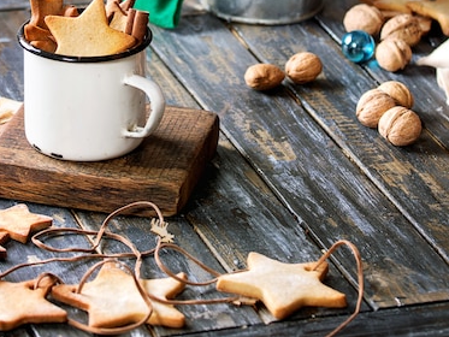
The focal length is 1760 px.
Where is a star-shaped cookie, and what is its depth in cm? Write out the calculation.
Location: (122, 299)
Opposite edges: (52, 293), (183, 315)
Size in the image = √((183 - 52)² + (315 - 293)²) = 133 px
True size ≈ 8.9 cm
Depth = focal length × true size / size in the image = 1760 × 8.9 / 133 = 117.8 cm
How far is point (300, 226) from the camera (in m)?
1.276
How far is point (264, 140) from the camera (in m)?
1.396
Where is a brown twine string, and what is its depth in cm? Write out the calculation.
Location: (359, 281)
Opposite edges: (346, 240), (346, 325)
Size in the image = 325 - 240 = 85 px
True size ≈ 6.0 cm
Depth = focal length × true size / size in the image = 1760 × 6.0 / 85 = 124.2 cm
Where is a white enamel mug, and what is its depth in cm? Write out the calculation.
Location: (88, 102)
Opposite edges: (24, 100), (164, 105)
Size in the image = √((164 - 24)² + (105 - 100)²) = 140 px
True size ≈ 10.1 cm
Depth = focal length × true size / size in the image = 1760 × 10.1 / 140 = 127.0 cm
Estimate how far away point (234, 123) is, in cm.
142.3
